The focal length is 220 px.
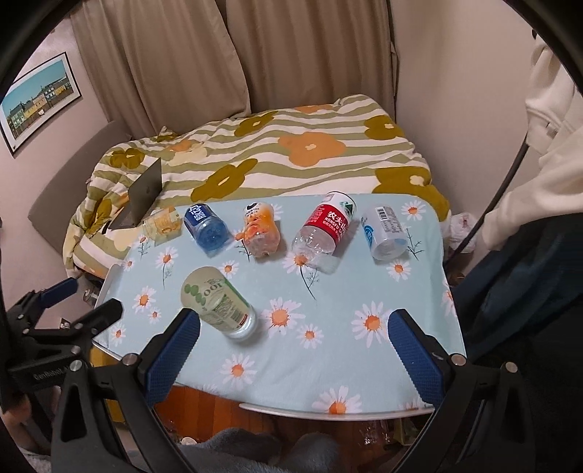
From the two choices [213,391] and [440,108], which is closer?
[213,391]

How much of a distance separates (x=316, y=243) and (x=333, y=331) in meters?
0.132

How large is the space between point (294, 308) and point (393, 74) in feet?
4.894

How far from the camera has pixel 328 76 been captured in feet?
3.871

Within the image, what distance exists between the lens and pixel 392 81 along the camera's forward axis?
1.028 metres

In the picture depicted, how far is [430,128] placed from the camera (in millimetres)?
817

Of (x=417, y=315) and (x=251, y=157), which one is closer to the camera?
(x=417, y=315)

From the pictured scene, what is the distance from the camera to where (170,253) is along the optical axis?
43.7 cm

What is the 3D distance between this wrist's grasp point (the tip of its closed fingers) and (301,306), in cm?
20.4

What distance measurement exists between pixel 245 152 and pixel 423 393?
1050mm

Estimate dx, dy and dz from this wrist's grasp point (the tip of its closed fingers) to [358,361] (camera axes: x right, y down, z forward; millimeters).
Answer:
(88, 115, 134)

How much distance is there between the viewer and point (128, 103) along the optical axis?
3.660 feet

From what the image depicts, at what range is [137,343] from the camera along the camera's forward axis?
0.318 m

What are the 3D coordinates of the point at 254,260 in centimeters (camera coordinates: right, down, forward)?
(-6.5, 2.2, 39.0)

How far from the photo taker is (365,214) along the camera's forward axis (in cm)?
34.8

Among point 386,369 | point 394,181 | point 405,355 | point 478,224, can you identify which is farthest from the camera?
point 394,181

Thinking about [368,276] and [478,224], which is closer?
[368,276]

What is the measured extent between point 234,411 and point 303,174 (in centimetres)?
110.3

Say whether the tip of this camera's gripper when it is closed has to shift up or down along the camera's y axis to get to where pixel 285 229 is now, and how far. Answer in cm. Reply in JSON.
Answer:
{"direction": "up", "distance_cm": 7.3}

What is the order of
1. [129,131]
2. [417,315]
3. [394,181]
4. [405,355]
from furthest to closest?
1. [129,131]
2. [394,181]
3. [417,315]
4. [405,355]

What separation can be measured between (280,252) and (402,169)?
47.4cm

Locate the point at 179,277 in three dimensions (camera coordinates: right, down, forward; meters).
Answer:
(-0.218, 0.056, 0.395)

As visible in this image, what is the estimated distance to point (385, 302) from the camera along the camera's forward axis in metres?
0.306

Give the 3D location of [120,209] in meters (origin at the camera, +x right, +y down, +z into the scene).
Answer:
(-0.964, -0.221, 0.970)

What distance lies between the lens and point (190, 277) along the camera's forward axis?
25.5 centimetres

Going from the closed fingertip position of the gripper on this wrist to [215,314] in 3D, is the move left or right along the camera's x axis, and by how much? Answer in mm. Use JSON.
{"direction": "left", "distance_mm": 91}

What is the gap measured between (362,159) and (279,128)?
46.7cm
